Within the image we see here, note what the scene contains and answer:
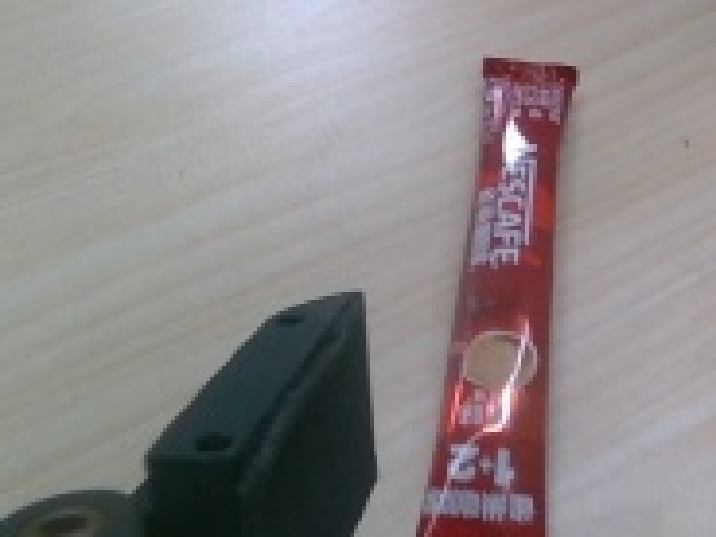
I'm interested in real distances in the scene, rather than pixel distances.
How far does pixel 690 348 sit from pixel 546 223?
0.046 meters

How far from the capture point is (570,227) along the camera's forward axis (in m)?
0.210

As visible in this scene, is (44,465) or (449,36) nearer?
(44,465)

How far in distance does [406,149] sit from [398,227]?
0.089 ft

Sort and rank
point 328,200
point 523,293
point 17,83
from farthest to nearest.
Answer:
point 17,83 > point 328,200 > point 523,293

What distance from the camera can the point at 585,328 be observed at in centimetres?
19.2

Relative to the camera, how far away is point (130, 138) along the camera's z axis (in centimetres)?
23.8

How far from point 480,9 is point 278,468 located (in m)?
0.218

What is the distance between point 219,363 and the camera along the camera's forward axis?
0.636ft

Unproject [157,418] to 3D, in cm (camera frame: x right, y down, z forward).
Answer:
(-4.0, 3.1, 18.7)

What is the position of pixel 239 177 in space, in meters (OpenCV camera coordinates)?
(-0.029, -0.023, 0.227)

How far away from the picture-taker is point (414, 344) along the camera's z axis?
0.632 feet

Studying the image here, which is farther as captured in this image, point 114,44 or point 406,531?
point 114,44

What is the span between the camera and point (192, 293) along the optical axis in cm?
20.6

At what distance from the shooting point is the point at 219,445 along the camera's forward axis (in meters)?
0.075

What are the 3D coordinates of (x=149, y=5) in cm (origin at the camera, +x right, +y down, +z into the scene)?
(-5.9, -7.8, 27.1)

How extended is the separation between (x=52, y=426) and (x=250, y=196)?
0.231ft

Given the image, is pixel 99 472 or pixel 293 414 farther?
pixel 99 472

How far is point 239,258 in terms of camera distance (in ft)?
0.692

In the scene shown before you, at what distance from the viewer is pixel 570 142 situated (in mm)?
229

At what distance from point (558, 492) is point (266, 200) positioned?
4.08 inches

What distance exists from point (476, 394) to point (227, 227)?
0.078 metres

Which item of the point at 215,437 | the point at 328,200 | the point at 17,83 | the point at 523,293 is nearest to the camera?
the point at 215,437
